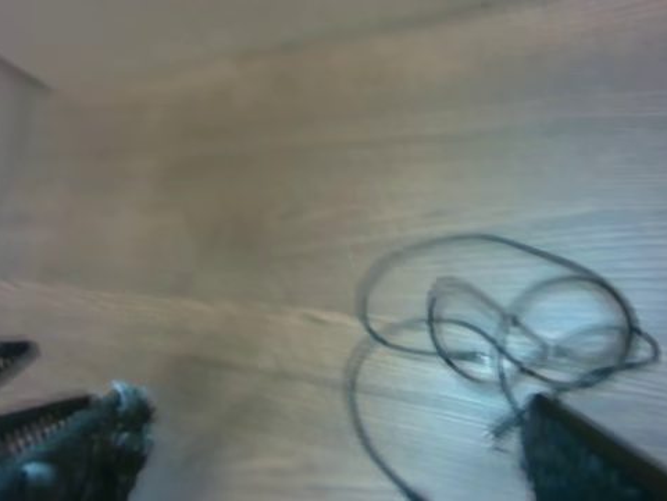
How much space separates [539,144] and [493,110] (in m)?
0.065

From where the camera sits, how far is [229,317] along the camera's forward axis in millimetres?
572

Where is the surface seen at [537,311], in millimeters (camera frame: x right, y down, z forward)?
(194, 58, 424)

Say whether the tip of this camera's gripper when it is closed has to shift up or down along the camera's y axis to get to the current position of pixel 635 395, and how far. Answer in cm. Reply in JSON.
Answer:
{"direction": "down", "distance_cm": 8.9}

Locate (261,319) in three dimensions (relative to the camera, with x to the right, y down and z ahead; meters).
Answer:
(-0.086, 0.084, 0.551)

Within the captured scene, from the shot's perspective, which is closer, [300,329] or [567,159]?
[567,159]

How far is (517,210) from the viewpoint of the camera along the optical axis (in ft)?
1.492

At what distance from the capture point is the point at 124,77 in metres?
0.794

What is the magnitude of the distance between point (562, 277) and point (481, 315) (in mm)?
83

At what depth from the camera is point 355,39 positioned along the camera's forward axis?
59.7 centimetres

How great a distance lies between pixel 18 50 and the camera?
2.581 feet

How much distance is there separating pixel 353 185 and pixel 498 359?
25.3cm

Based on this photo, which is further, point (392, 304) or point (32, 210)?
point (32, 210)

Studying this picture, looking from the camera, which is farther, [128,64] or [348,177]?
[128,64]

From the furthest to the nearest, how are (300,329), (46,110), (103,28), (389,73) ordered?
(46,110) → (103,28) → (389,73) → (300,329)

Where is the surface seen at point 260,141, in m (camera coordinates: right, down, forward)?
(-0.100, -0.150, 0.623)

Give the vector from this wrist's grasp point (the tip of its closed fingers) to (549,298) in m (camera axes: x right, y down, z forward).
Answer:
(0.203, 0.011, 0.327)

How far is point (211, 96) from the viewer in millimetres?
687

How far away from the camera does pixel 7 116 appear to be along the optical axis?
0.878 m

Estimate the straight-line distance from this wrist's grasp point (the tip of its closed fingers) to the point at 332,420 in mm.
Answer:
414

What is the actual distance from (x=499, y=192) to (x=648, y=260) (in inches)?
5.82

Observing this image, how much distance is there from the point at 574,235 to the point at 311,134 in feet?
1.101

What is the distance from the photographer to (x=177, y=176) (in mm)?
676

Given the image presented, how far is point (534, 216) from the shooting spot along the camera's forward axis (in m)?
0.446

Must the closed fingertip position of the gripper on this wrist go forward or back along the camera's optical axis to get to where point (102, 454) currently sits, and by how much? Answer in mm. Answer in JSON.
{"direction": "back", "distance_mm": 22}

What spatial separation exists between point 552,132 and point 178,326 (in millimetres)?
506

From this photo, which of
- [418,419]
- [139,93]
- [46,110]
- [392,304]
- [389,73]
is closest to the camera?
[418,419]
